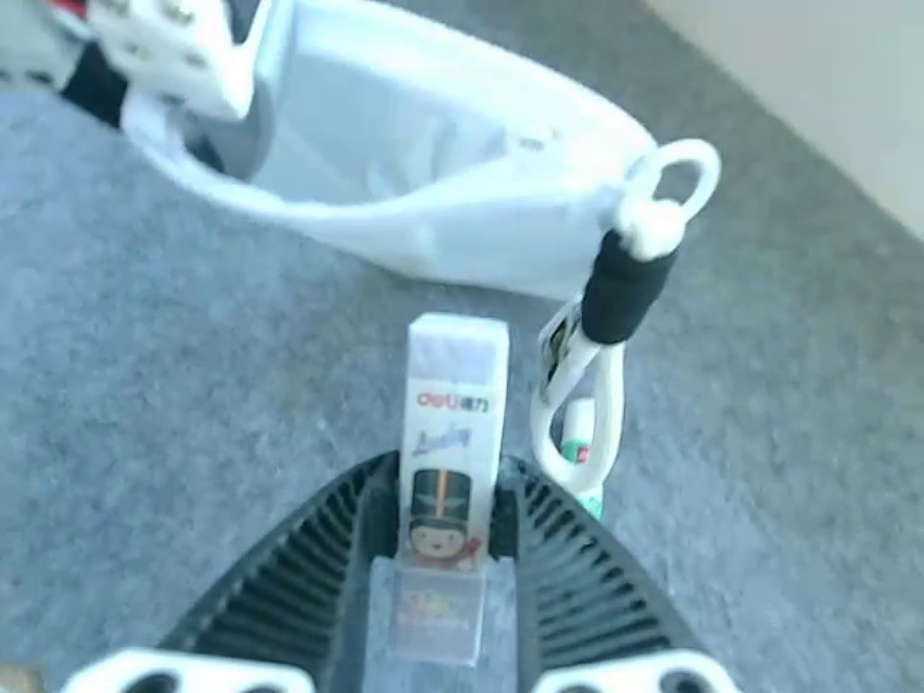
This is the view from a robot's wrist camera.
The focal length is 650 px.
the small eraser seen at (456, 352) width (real): 18mm
further back: the glue stick or the small eraser seen at (456, 352): the glue stick
est. length of the small eraser seen at (456, 352): 48mm
